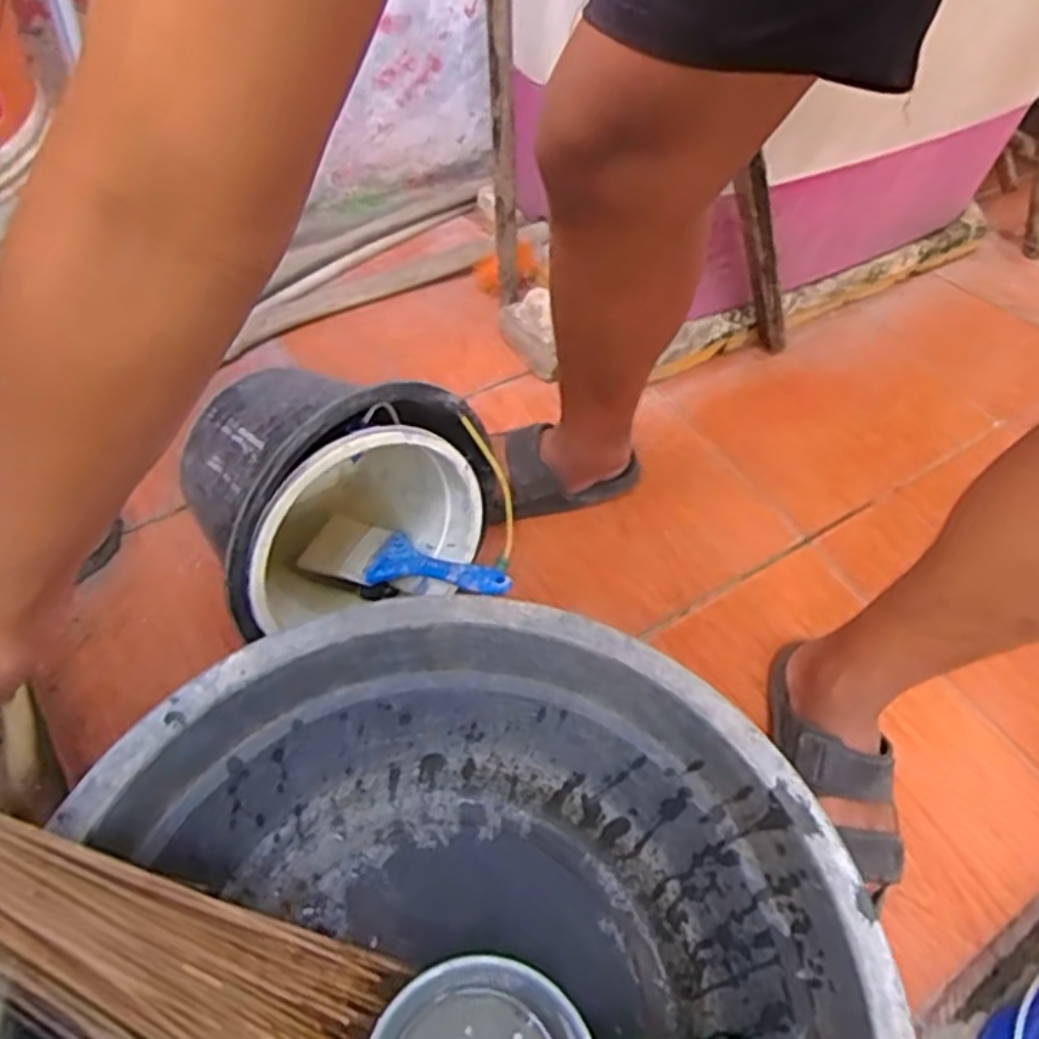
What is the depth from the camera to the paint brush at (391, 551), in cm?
80.4
